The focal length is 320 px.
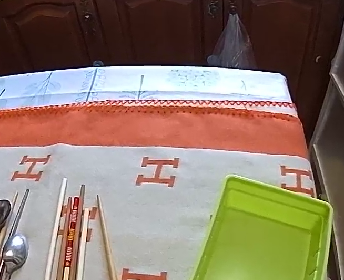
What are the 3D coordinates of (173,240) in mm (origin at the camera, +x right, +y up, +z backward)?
(2, -105, -326)

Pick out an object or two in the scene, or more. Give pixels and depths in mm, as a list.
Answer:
- green tray (263, 265): 300 mm
- tabletop (179, 76): 539 mm

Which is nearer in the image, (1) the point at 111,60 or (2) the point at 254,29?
(2) the point at 254,29

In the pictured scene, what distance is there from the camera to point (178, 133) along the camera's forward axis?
436 mm

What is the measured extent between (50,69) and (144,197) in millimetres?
823

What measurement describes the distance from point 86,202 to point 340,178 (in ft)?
2.732

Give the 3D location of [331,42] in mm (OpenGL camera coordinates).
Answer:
(517, 334, -920)

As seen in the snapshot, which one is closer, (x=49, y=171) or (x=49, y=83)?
(x=49, y=171)

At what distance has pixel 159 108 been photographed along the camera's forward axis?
47.4 centimetres

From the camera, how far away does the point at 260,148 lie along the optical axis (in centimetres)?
41.3

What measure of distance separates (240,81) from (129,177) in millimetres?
259

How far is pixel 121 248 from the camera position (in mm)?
320

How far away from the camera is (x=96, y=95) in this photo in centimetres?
51.3

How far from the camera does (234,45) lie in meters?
0.925

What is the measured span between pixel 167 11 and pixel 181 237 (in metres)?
0.748

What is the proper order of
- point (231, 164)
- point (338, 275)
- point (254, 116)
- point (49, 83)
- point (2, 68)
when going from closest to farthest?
1. point (231, 164)
2. point (254, 116)
3. point (49, 83)
4. point (338, 275)
5. point (2, 68)

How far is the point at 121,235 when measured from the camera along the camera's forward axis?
1.088 ft

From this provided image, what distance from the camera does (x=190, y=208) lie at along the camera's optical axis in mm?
352
